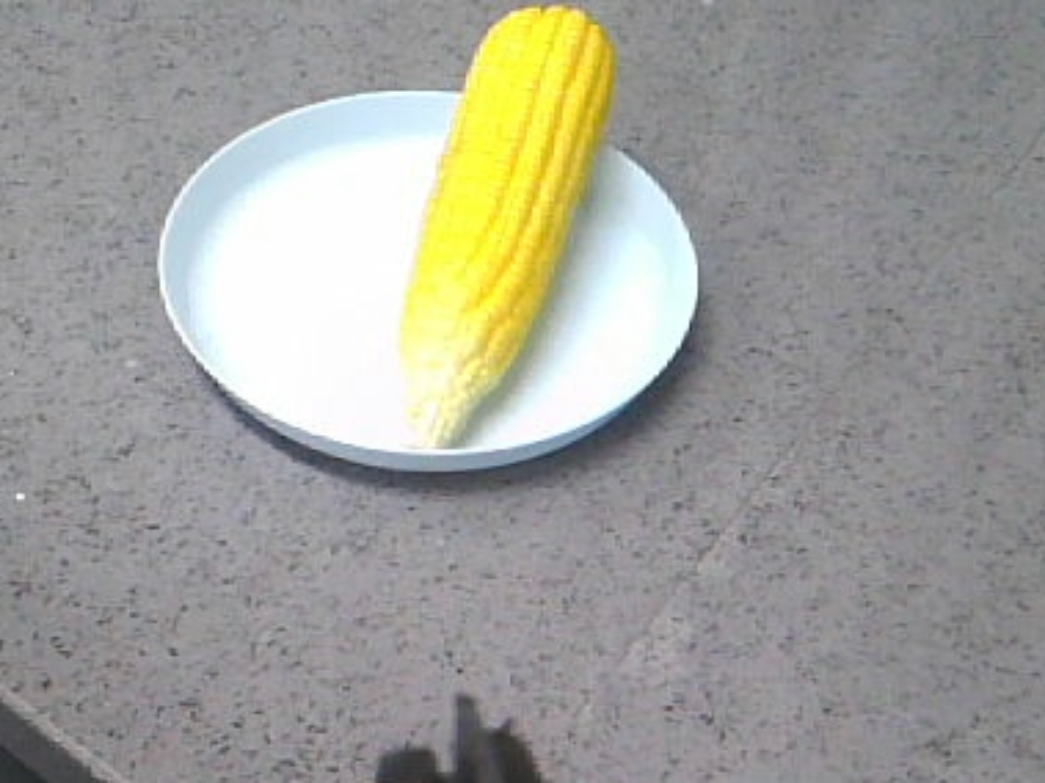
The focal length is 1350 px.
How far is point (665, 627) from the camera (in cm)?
39.7
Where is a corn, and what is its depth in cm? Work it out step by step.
Location: (505, 208)
Endpoints: (429, 203), (566, 248)
Apparent size = √((566 − 429)² + (248 − 203)²) = 144 px
Real size ≈ 4.8 cm
Distance from the camera = focal length × real size / apparent size = 1350 × 4.8 / 144 = 45.0 cm
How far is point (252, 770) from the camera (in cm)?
36.2
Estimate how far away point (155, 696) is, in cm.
37.4
